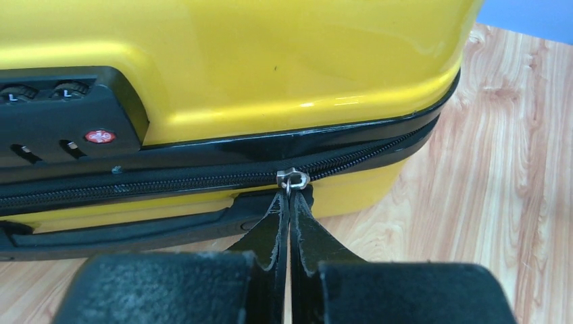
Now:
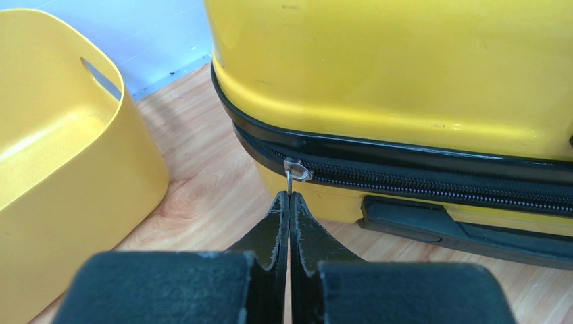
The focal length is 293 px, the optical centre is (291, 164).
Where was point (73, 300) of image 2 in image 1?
on the gripper
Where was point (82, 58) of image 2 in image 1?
out of view
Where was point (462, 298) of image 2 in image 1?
on the gripper
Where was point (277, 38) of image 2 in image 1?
out of view
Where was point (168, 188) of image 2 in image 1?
out of view
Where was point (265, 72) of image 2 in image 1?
out of view
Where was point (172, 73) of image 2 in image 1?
out of view
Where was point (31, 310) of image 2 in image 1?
out of view
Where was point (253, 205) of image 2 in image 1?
out of view
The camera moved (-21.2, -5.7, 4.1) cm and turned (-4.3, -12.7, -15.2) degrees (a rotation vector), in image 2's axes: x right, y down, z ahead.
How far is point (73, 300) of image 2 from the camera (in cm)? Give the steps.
Same point in image 1: it moves with the camera, so can't triangulate
Depth by eye ≈ 3.1 cm
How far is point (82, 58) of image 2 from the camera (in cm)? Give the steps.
Same point in image 1: out of view, so can't triangulate
Depth by eye ≈ 26.7 cm
